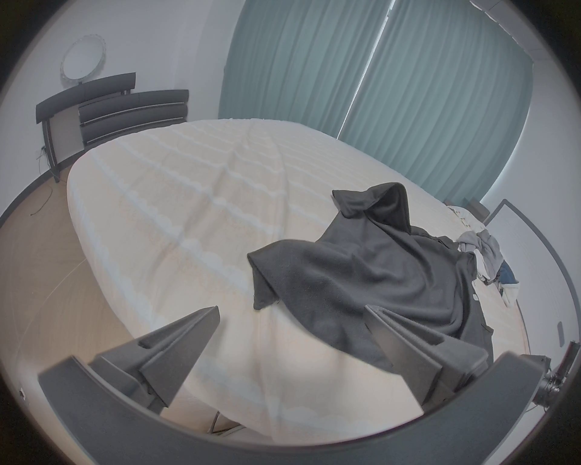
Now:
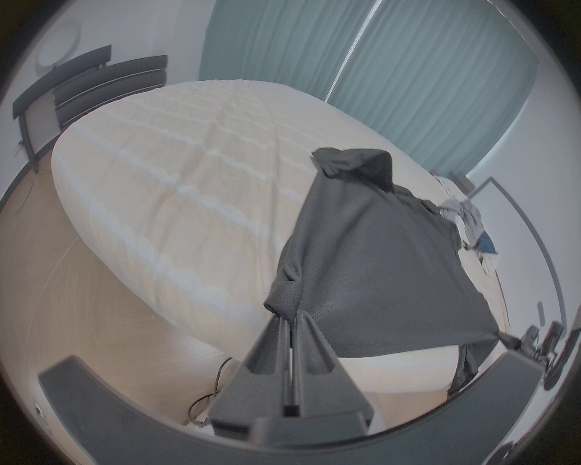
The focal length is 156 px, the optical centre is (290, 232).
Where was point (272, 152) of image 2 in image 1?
[281, 200]
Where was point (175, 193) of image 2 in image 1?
[177, 248]
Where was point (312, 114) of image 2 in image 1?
[323, 153]
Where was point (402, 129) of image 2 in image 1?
[412, 161]
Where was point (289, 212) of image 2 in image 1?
hidden
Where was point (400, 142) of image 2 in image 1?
[412, 174]
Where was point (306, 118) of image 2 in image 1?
[317, 159]
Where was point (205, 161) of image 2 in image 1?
[210, 211]
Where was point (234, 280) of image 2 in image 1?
[231, 352]
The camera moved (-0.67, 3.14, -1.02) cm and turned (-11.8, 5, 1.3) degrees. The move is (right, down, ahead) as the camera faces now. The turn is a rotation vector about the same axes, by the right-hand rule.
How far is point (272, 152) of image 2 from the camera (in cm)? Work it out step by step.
In image 1: (281, 200)
Lens distortion: too large to triangulate
Depth: about 23.1 cm
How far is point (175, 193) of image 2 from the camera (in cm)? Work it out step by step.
In image 1: (177, 248)
Lens distortion: too large to triangulate
Depth: about 13.7 cm
